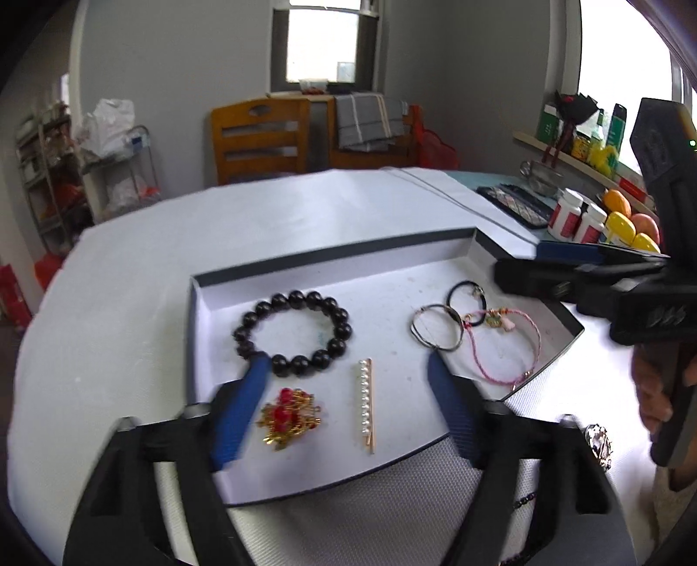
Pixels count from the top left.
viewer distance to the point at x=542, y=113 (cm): 62.9
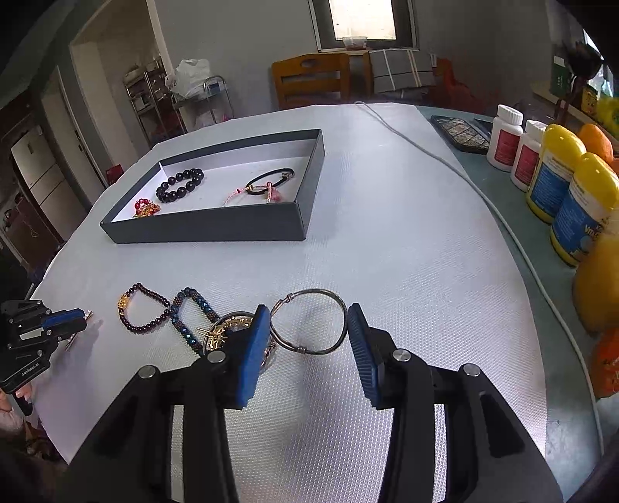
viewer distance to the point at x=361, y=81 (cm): 91.1
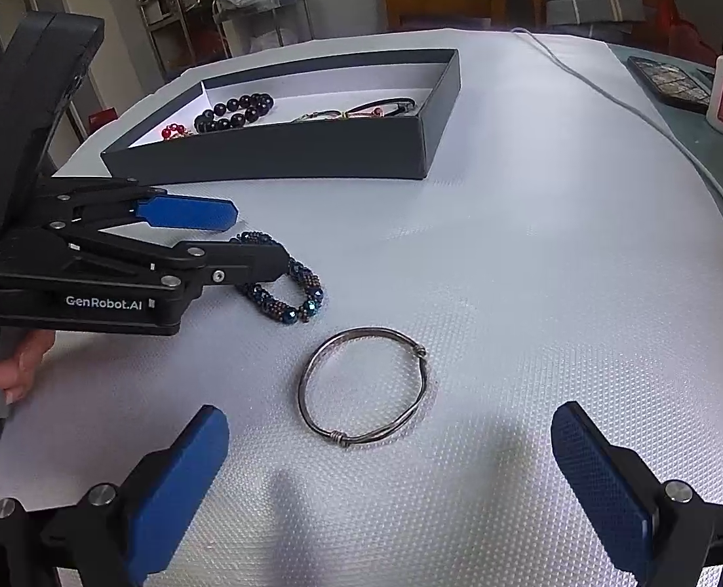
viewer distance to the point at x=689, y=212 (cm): 17.5
